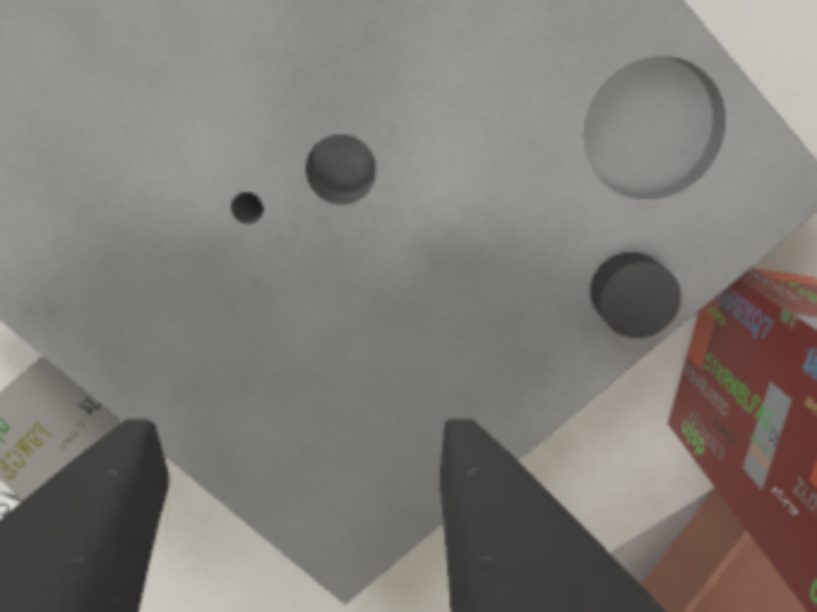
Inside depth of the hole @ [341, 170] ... 1.6 centimeters
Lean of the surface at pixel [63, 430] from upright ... 0 deg
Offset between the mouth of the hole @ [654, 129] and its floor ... 0.7 centimeters
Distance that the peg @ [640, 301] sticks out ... 0.9 centimeters
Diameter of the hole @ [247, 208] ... 0.8 centimeters
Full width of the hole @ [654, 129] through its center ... 3.1 centimeters
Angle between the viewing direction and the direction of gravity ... 19 deg
